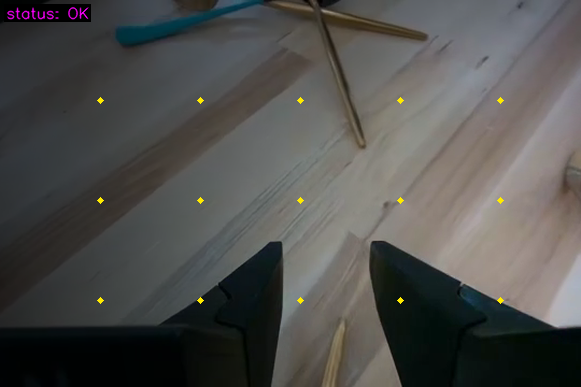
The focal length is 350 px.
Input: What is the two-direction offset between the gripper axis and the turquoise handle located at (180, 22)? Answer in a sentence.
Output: Getting the TCP in line with the turquoise handle located at (180, 22) takes 9.6 centimeters left and 9.0 centimeters up.
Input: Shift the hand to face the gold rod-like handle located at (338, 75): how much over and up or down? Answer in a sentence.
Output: Depth aside, aligning with the gold rod-like handle located at (338, 75) needs a move of 1.7 centimeters right and 5.2 centimeters up.
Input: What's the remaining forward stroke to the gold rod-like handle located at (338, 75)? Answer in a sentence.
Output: Projected onto the approach axis, the distance from the fingertips to the gold rod-like handle located at (338, 75) comes to 14.3 centimeters.
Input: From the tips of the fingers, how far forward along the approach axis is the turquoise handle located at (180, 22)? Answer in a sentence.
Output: The gripper's remaining advance to be level with the turquoise handle located at (180, 22) is 19.0 centimeters.
